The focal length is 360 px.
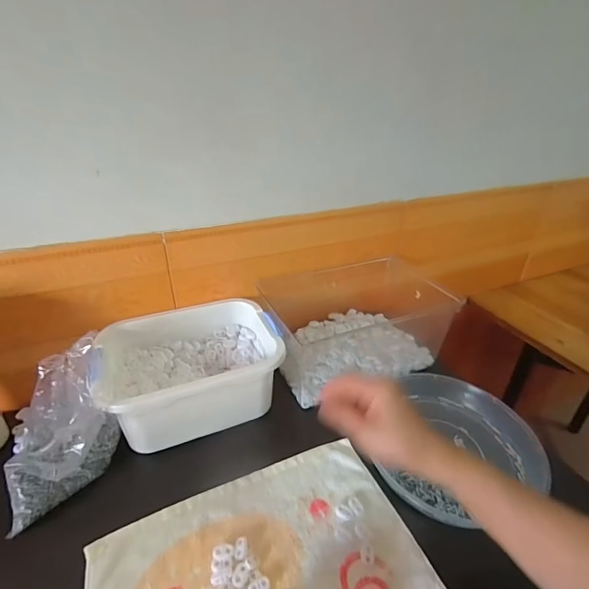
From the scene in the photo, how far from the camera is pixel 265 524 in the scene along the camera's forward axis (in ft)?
1.385

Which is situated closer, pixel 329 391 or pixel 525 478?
pixel 329 391

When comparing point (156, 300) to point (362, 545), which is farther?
point (156, 300)

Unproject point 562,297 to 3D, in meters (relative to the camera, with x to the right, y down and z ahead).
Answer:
(0.728, 0.008, 0.979)

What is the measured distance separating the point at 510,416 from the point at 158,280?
577 millimetres

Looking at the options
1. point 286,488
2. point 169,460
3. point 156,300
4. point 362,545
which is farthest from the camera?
point 156,300

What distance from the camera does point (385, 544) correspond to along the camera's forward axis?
0.407 m

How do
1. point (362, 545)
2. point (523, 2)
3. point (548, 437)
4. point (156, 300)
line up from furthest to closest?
1. point (548, 437)
2. point (523, 2)
3. point (156, 300)
4. point (362, 545)

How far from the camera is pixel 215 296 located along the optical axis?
0.632 meters

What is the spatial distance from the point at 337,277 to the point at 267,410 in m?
0.302

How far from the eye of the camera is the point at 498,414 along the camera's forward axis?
0.549 meters

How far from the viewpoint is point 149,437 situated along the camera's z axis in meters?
0.479

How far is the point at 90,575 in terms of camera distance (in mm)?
377

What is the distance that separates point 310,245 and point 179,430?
1.230ft

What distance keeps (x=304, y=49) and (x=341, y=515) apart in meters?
0.731

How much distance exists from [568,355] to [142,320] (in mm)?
847

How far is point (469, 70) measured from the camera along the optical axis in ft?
2.451

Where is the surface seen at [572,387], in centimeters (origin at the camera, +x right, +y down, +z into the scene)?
(109.9, 36.9, 143.0)

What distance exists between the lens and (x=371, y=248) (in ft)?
2.439

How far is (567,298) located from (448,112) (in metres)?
0.588

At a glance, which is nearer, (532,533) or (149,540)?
(532,533)

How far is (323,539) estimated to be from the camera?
1.342ft

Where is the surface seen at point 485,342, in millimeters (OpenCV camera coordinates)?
(618, 157, 1168)
